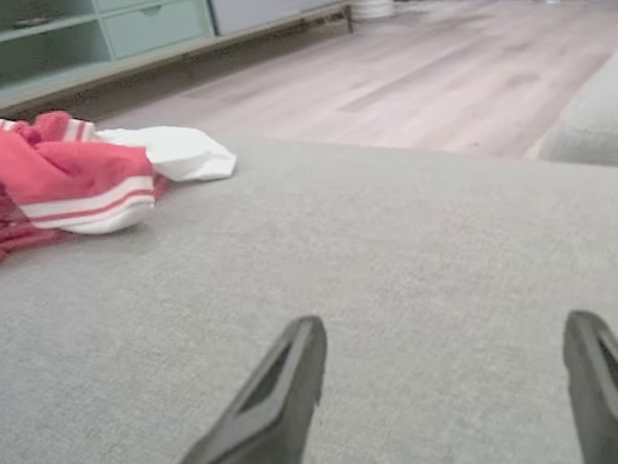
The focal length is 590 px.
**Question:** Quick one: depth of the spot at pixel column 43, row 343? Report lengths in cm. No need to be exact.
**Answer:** Roughly 33 cm from the viewpoint.

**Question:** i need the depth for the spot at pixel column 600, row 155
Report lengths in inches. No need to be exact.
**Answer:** Roughly 23 in.

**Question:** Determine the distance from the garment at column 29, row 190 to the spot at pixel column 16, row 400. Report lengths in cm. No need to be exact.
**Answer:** The distance is about 16 cm.

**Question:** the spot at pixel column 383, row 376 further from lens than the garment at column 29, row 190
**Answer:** No

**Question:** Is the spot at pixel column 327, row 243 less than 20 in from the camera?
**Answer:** Yes

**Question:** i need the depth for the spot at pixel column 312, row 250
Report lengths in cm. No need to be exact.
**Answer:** 35 cm.

